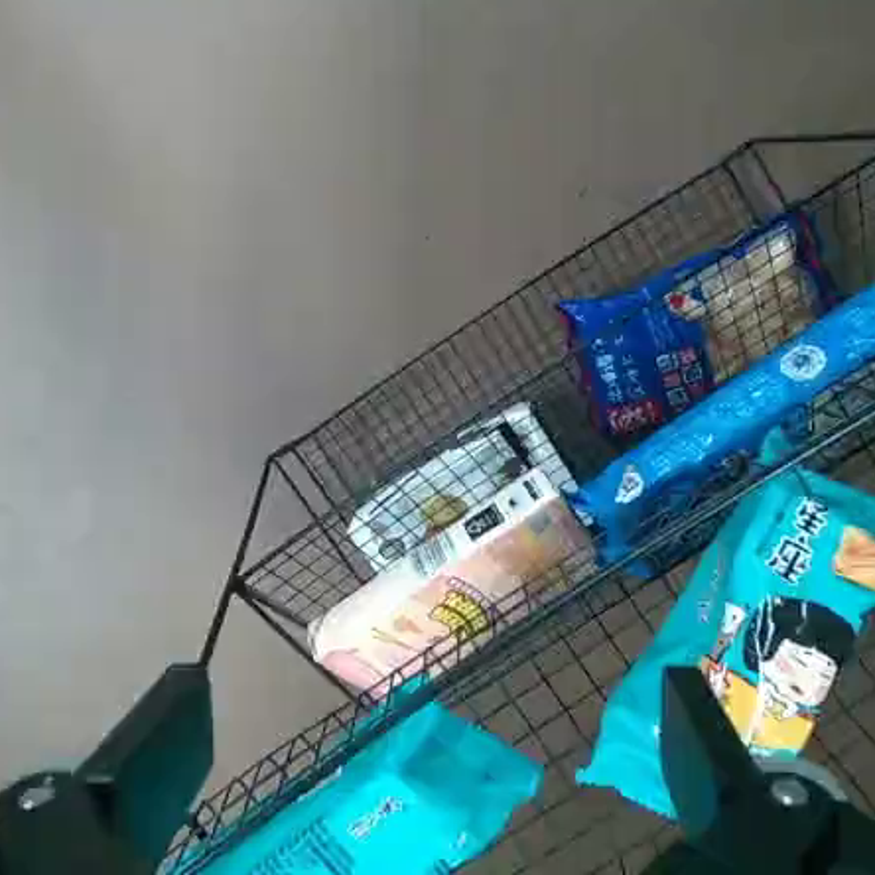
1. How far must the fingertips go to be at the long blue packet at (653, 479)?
246mm
